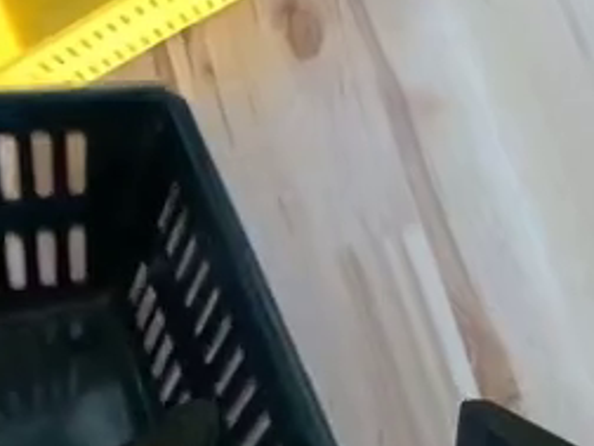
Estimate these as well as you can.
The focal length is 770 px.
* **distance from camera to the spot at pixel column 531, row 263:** 0.327 metres.
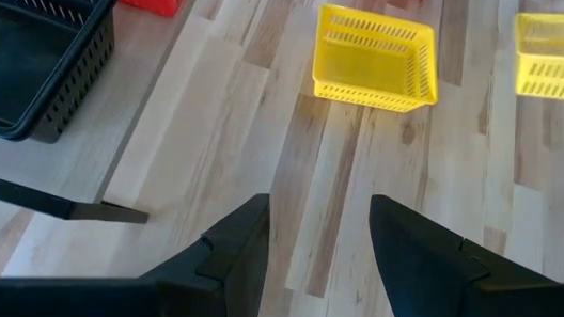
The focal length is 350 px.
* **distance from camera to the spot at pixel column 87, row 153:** 0.240 metres.
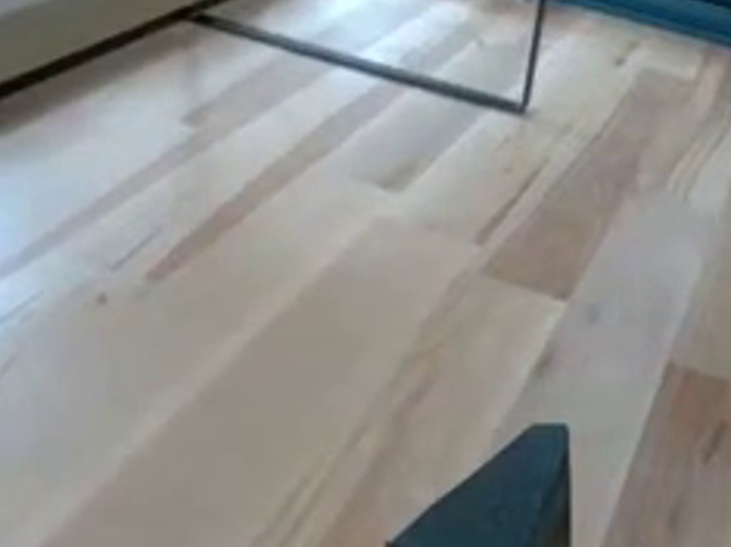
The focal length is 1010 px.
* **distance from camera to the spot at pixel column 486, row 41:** 0.630 metres.
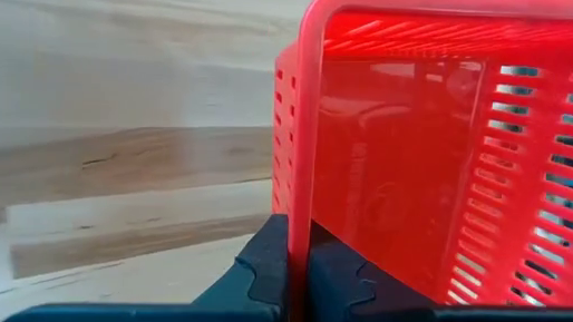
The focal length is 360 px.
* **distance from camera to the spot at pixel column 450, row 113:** 0.179 metres.
